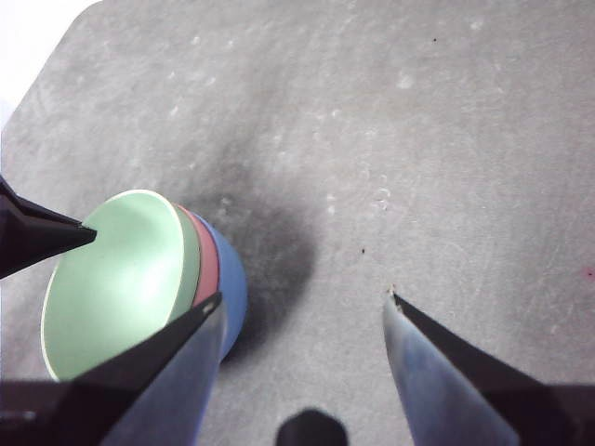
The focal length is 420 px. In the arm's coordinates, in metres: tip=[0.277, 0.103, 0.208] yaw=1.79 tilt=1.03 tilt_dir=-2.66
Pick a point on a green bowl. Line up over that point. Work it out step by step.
Green bowl: pixel (118, 287)
Going straight down, the gripper lands at: (415, 413)
Offset right in the picture ~ -0.213 m
Offset up in the picture ~ 0.094 m
Picture right, in the arm's axes = (cos(yaw), sin(yaw)) = (cos(1.79), sin(1.79)) = (-0.217, 0.976)
Picture up, in the arm's axes = (-sin(yaw), cos(yaw)) = (-0.976, -0.217)
Move = offset right * picture right + offset up * picture up = -0.213 * (-0.217, 0.976) + 0.094 * (-0.976, -0.217) = (-0.046, -0.228) m
New position = tip + move = (0.277, 0.103) + (-0.046, -0.228) = (0.231, -0.125) m
Distance to move = sqrt((-0.046)**2 + (-0.228)**2) = 0.233 m
Lined up before the move (within 0.02 m)? 0.233 >= 0.02, so no
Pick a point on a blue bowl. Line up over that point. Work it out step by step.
Blue bowl: pixel (232, 276)
Going straight down, the gripper lands at: (415, 413)
Offset right in the picture ~ -0.102 m
Offset up in the picture ~ 0.082 m
Picture right, in the arm's axes = (cos(yaw), sin(yaw)) = (cos(1.79), sin(1.79)) = (-0.217, 0.976)
Picture up, in the arm's axes = (-sin(yaw), cos(yaw)) = (-0.976, -0.217)
Move = offset right * picture right + offset up * picture up = -0.102 * (-0.217, 0.976) + 0.082 * (-0.976, -0.217) = (-0.058, -0.117) m
New position = tip + move = (0.277, 0.103) + (-0.058, -0.117) = (0.219, -0.014) m
Distance to move = sqrt((-0.058)**2 + (-0.117)**2) = 0.131 m
Lined up before the move (within 0.02 m)? 0.131 >= 0.02, so no
